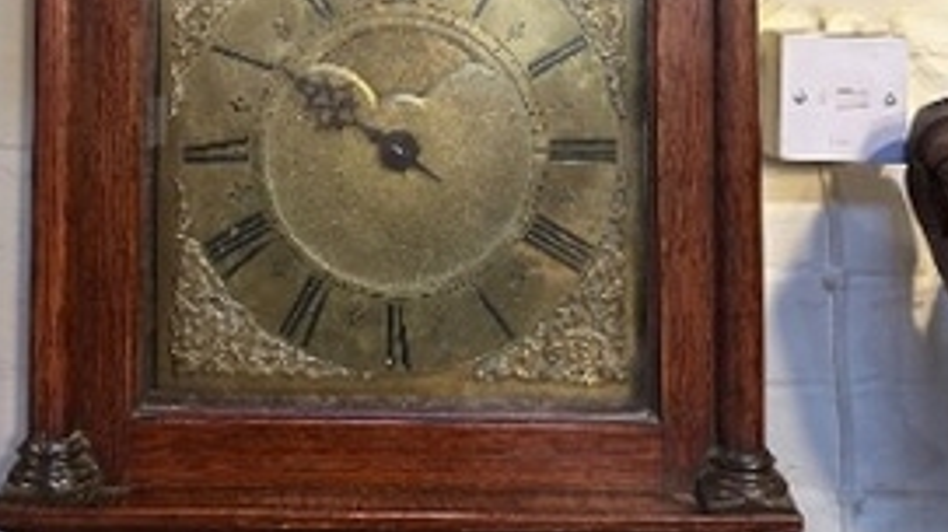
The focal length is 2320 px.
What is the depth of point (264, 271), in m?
1.306
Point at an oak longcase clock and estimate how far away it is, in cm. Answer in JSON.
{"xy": [397, 148], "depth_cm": 130.1}
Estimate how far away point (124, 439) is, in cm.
129.9
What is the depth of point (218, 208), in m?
1.308
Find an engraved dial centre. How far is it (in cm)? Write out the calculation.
Location: (400, 152)
Edge pixels: (379, 292), (425, 12)
Size in pixels = √((425 - 379)² + (292 - 12)²) = 284 px
Real size ≈ 15.9 cm
Distance = focal length · real size / size in pixels = 2320 · 15.9 / 284 = 129.9 cm
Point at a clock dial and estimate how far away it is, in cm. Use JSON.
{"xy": [400, 152], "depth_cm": 130.1}
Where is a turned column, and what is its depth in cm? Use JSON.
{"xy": [736, 166], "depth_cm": 128.7}
